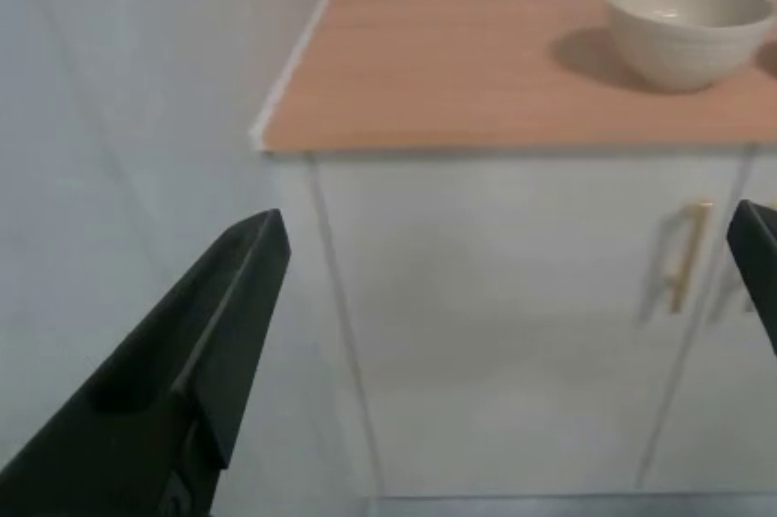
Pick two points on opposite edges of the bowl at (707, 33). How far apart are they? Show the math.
True size: about 12.7 cm
Endpoints: (611, 33), (766, 33)
Apparent size = 766 - 611 = 155 px
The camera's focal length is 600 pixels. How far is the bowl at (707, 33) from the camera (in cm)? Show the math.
Distance = focal length * true size / apparent size = 600 * 12.7 / 155 = 49.2 cm
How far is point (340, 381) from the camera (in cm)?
73.9
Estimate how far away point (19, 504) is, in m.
0.065
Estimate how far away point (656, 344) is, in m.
0.714
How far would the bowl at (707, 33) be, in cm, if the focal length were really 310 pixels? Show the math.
Distance = focal length * true size / apparent size = 310 * 12.7 / 155 = 25.4 cm
